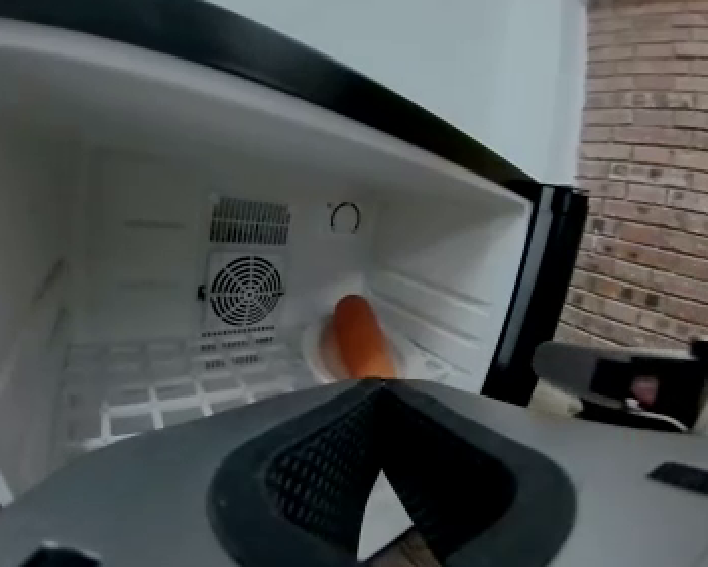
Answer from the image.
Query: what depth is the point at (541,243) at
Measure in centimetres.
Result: It's roughly 26.8 cm from the lens.
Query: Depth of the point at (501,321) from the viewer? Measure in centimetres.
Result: 29.9 cm or so.
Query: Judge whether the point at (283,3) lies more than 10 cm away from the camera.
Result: Yes.
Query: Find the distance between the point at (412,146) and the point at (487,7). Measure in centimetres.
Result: I get 89.7 cm.
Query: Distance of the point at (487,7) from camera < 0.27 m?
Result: No.
